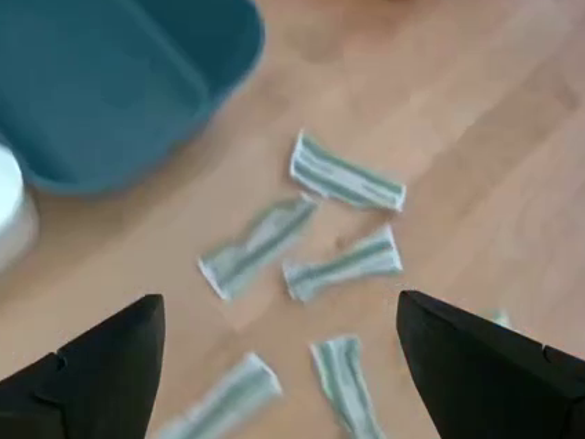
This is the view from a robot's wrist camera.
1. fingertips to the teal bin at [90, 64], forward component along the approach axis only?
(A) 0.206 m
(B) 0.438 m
A
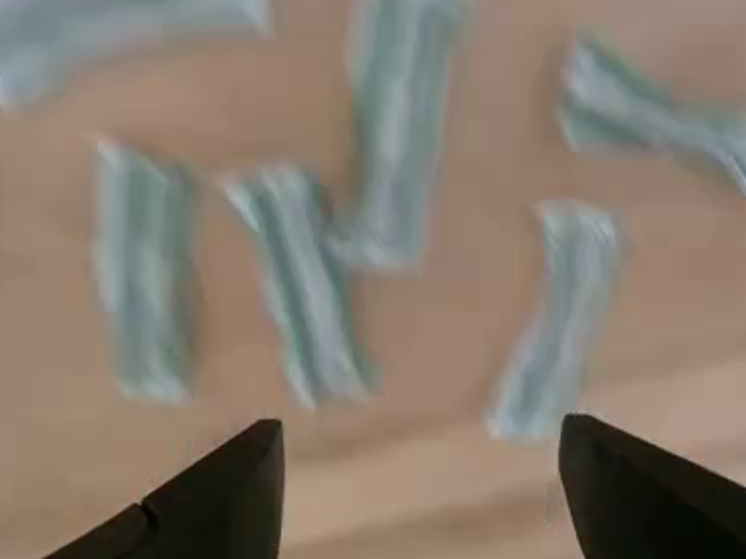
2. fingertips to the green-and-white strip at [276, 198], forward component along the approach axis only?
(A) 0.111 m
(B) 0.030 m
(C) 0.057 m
A
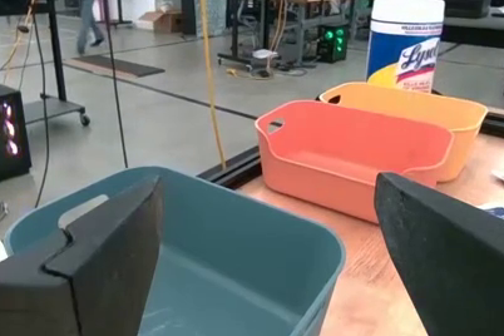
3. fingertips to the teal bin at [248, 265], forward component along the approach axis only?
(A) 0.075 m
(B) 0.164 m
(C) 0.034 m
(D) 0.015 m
B
